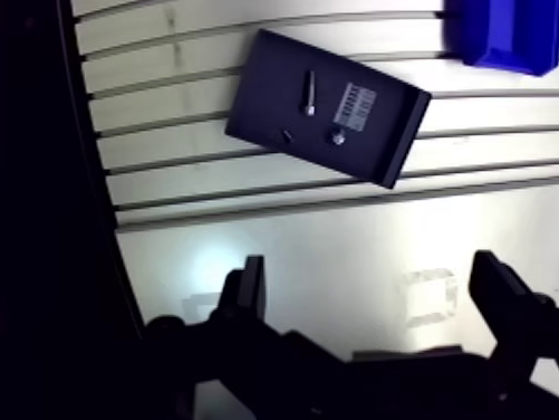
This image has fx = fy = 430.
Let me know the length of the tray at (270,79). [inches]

8.3 inches or so.

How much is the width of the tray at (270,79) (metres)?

Around 0.129 metres, I'd say.

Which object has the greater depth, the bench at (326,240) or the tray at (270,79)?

That's the bench.

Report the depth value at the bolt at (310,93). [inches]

Depth: 18.5 inches.

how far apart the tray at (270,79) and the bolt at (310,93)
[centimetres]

Best guess: 4.9 centimetres.

